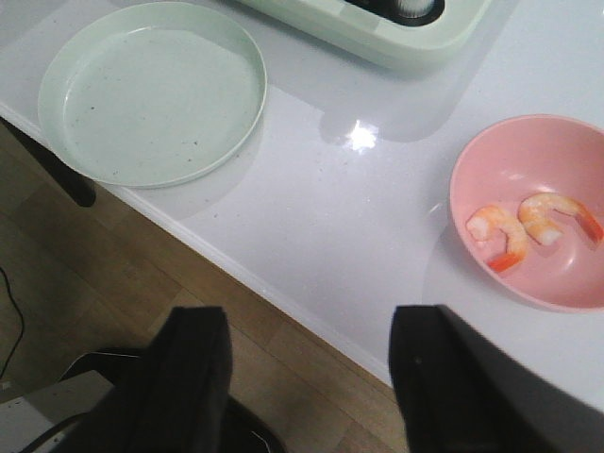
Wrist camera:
The depth of the point at 199,234 is 14.0 inches.
In camera coordinates, the point at 308,209 has a depth of 14.3 inches.
A string stretched from the point at 199,234 to the point at 273,29 would measure 8.3 inches.
The camera is separated from the point at 408,156 by 15.0 inches.
The straight-line distance between the point at 500,68 and the point at 601,43 is 3.9 inches.
In this image, the depth of the point at 601,43 is roughly 16.7 inches.
